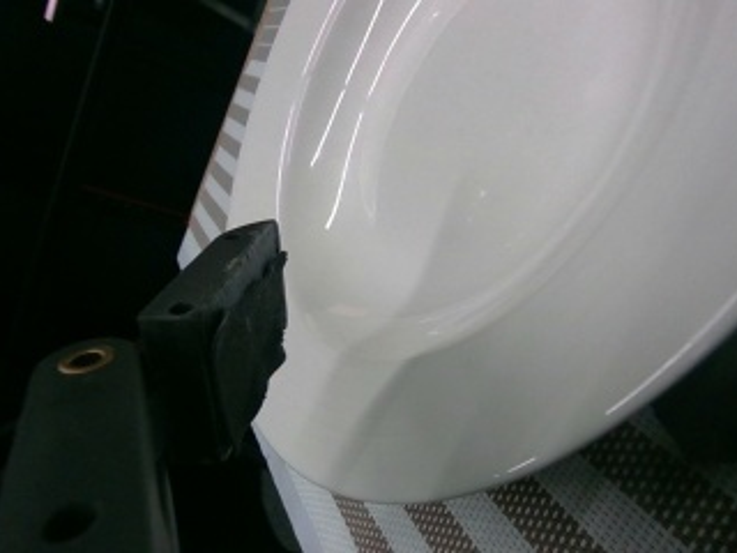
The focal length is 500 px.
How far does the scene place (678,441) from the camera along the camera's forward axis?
8.3cm

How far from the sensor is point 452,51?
0.155 meters

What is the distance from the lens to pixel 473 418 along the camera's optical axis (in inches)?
3.39

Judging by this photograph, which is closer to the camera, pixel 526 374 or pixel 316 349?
pixel 526 374

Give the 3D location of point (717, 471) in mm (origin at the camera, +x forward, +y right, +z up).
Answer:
(77, 57, -32)

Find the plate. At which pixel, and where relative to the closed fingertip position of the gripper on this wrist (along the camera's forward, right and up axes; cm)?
(521, 197), offset (0.9, 1.8, 2.6)

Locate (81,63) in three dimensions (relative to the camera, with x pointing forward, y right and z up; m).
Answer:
(1.373, -0.755, 0.565)

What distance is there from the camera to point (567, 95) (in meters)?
0.115

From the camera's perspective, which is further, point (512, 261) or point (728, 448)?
point (512, 261)

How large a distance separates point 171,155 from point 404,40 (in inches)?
60.64

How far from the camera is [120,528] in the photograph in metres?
0.050

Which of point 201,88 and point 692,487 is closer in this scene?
point 692,487

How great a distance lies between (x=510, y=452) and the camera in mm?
75

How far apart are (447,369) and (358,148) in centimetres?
10.6

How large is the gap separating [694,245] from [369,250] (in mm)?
107

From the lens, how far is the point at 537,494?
4.13 inches

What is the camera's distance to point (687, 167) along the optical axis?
69mm

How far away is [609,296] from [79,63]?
162.7cm
